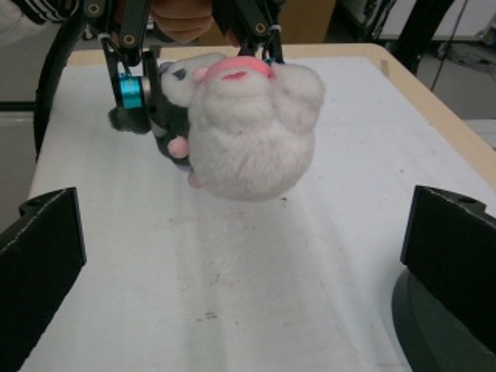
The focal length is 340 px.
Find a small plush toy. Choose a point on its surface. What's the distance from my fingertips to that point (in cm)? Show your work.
Where the fingertips would meet: pixel (232, 205), depth ~ 11.2 cm
Small plush toy: pixel (245, 103), depth ~ 10.8 cm
Ahead = object depth - fingertip depth = 10.8 - 11.2 = -0.4 cm
Right of the fingertips ~ 0.4 cm
Down from the fingertips ~ -3.3 cm
Total distance = sqrt(ahead**2 + right**2 + down**2) = sqrt((-0.4)**2 + 0.4**2 + (-3.3)**2) = 3.3 cm
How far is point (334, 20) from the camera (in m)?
2.24
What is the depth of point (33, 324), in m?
0.07
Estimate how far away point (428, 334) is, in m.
0.26
